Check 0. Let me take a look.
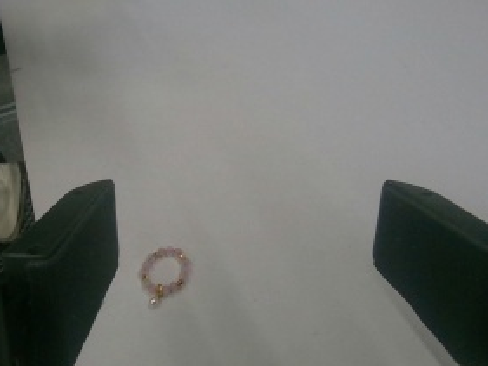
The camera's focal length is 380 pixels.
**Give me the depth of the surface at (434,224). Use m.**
0.082 m.

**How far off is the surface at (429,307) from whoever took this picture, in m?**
0.085 m.

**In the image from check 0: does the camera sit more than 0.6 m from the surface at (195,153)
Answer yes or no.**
No.

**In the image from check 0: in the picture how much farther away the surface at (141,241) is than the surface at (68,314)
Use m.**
0.146 m.

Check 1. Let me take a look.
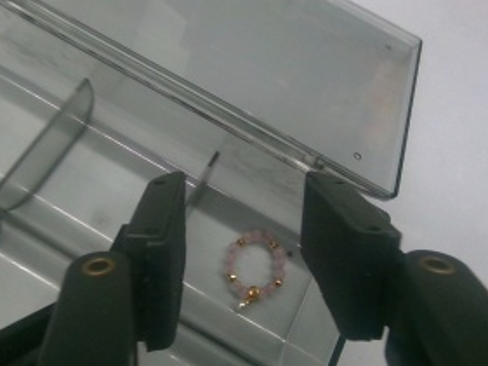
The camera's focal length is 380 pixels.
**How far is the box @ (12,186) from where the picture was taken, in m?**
0.129 m.

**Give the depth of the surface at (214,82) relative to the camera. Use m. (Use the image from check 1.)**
0.178 m.

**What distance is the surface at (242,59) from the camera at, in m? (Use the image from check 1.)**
0.186 m.

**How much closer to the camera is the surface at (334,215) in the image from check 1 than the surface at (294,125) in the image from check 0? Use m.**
0.186 m.

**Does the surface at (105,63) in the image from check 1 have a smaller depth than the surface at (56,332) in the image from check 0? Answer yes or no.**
No.

